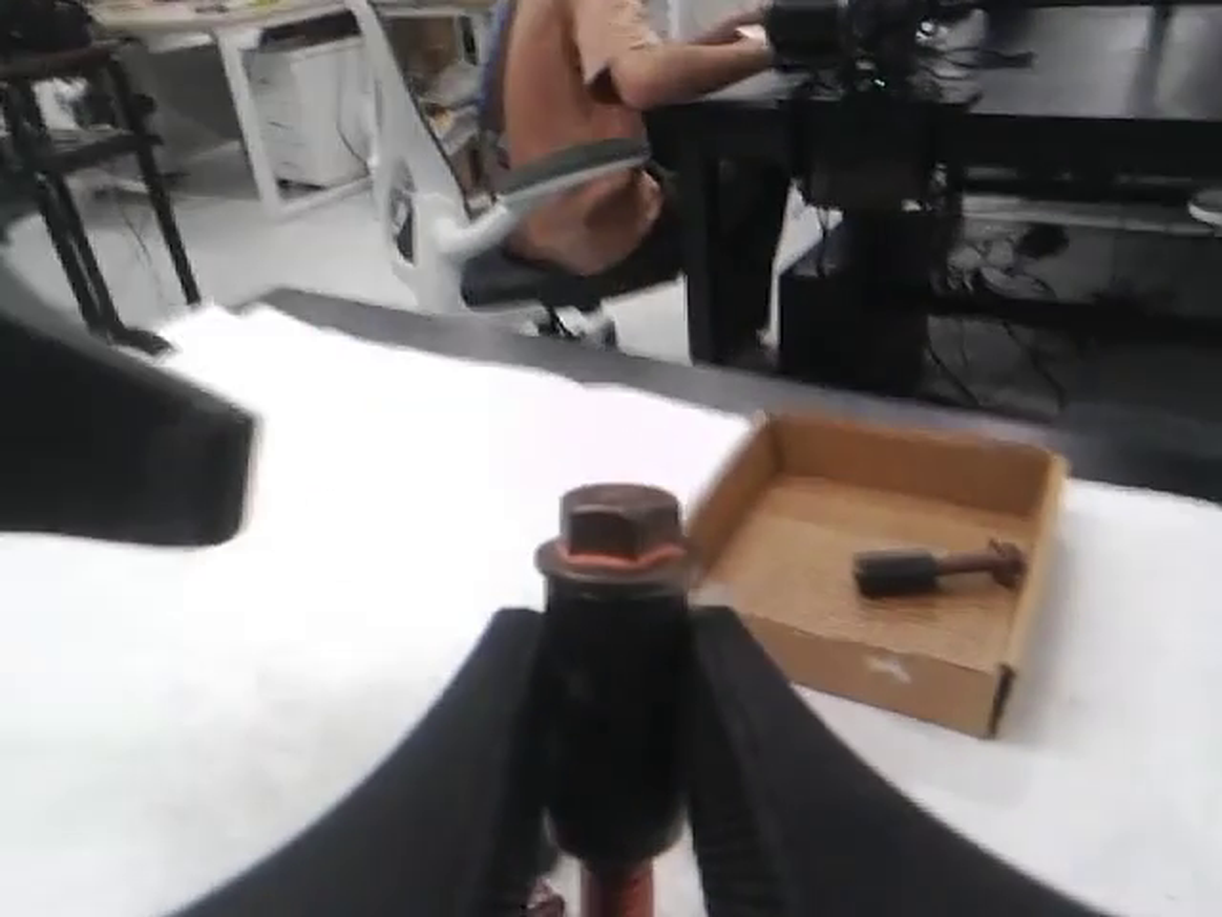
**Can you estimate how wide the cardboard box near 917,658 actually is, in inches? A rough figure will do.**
about 6 inches

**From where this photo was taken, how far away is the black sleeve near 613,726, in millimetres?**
about 111 millimetres

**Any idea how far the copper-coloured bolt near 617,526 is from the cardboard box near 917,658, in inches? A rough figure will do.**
about 11 inches

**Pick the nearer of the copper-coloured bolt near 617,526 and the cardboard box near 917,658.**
the copper-coloured bolt

